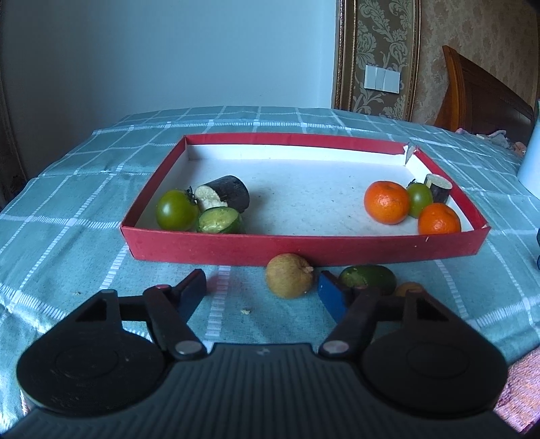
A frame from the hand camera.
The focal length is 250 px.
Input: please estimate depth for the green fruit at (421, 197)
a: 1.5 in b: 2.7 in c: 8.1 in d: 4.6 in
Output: c
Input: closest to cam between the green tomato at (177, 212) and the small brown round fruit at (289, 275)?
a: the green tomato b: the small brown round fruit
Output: b
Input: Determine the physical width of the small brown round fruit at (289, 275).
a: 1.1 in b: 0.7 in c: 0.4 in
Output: a
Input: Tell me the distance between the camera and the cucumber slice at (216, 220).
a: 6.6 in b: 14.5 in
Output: a
